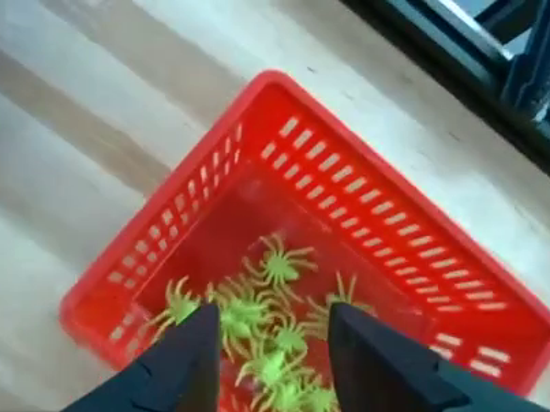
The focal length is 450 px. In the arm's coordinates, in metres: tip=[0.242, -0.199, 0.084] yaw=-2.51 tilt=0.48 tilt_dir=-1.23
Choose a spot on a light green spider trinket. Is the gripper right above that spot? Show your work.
Light green spider trinket: at (280, 265)
Where the gripper would land: (233, 308)
Gap right in the picture ≈ 0.021 m
Gap up in the picture ≈ 0.019 m
Picture right, in the arm's axes = (cos(yaw), sin(yaw)) = (cos(-2.51), sin(-2.51)) = (-0.807, -0.590)
Picture up, in the arm's axes = (-sin(yaw), cos(yaw)) = (0.590, -0.807)
Move = gap right · picture right + gap up · picture up = 0.021 · (-0.807, -0.590) + 0.019 · (0.590, -0.807) = (-0.006, -0.028) m
Goal = tip + move = (0.242, -0.199) + (-0.006, -0.028) = (0.236, -0.227) m
Length of the move = √((-0.006)² + (-0.028)²) = 0.029 m
Lined up (within 0.02 m)? 0.029 ≥ 0.02, so no
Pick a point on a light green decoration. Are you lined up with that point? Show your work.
Light green decoration: at (314, 325)
Where the gripper would land: (233, 308)
Gap right in the picture ≈ 0.038 m
Gap up in the picture ≈ -0.009 m
Picture right, in the arm's axes = (cos(yaw), sin(yaw)) = (cos(-2.51), sin(-2.51)) = (-0.807, -0.590)
Picture up, in the arm's axes = (-sin(yaw), cos(yaw)) = (0.590, -0.807)
Move = gap right · picture right + gap up · picture up = 0.038 · (-0.807, -0.590) + (-0.009) · (0.590, -0.807) = (-0.036, -0.015) m
Goal = tip + move = (0.242, -0.199) + (-0.036, -0.015) = (0.206, -0.214) m
Length of the move = √((-0.036)² + (-0.015)²) = 0.039 m
Lined up (within 0.02 m)? 0.039 ≥ 0.02, so no
